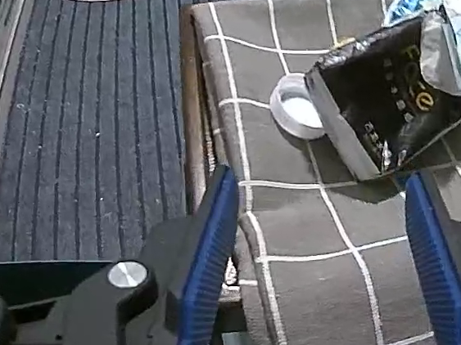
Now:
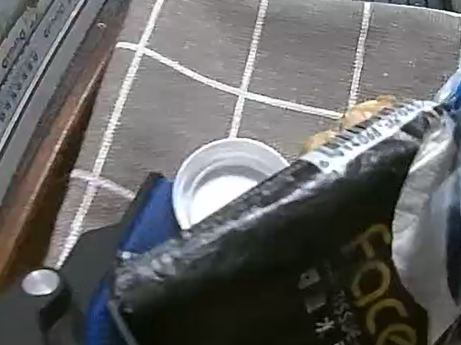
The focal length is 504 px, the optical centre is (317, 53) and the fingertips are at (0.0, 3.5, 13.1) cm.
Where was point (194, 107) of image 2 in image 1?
[261, 61]
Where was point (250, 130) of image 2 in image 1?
[294, 68]
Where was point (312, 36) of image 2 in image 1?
[303, 13]
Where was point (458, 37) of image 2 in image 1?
out of view
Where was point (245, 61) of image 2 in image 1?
[272, 35]
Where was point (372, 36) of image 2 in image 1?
[334, 6]
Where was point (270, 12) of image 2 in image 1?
[276, 6]
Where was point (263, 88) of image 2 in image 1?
[289, 46]
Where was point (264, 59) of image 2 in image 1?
[282, 31]
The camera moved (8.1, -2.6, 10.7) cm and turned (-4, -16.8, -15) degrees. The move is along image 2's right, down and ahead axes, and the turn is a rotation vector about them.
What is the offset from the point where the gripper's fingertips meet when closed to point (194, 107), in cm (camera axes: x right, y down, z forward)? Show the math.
Match in image 1: (261, 61)
Lens distortion: small
Without the rotation = (261, 61) rotated by (4, 16.8, 15) degrees = (413, 30)
Shift in x = 413 − 194 = 219 px
Pixels from centre = 413 − 317 = 96 px
Depth = (focal length × move right − pixels from centre × move ahead) ÷ shift = (504 × 8.1 − 96 × 10.7) ÷ 219 = (4082.4 − 1027.2) ÷ 219 = 3055.2 ÷ 219 = 14.0 cm
Right of the camera = (x − centre x) × depth ÷ focal length = (194 − 317) × 14.0 ÷ 504 = -3.4 cm
Down from the camera = (y − centre y) × depth ÷ focal length = (107 − 53) × 14.0 ÷ 504 = 1.5 cm
Offset = (right, down, depth) − fingertips = (-3.4, 1.5, 14.0) − (0.0, 3.5, 13.1) = (-3.4, -2.0, 0.9) cm
Between the fingers? maybe
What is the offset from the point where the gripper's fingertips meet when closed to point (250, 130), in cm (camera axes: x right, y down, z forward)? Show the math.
Match in image 1: (294, 68)
Lens distortion: small
Without the rotation = (294, 68) rotated by (4, 16.8, 15) degrees = (444, 46)
Shift in x = 444 − 250 = 194 px
Pixels from centre = 444 − 317 = 127 px
Depth = (focal length × move right − pixels from centre × move ahead) ÷ shift = (504 × 8.1 − 127 × 10.7) ÷ 194 = (4082.4 − 1358.9) ÷ 194 = 2723.5 ÷ 194 = 14.0 cm
Right of the camera = (x − centre x) × depth ÷ focal length = (250 − 317) × 14.0 ÷ 504 = -1.9 cm
Down from the camera = (y − centre y) × depth ÷ focal length = (130 − 53) × 14.0 ÷ 504 = 2.1 cm
Offset = (right, down, depth) − fingertips = (-1.9, 2.1, 14.0) − (0.0, 3.5, 13.1) = (-1.9, -1.4, 0.9) cm
Between the fingers? maybe
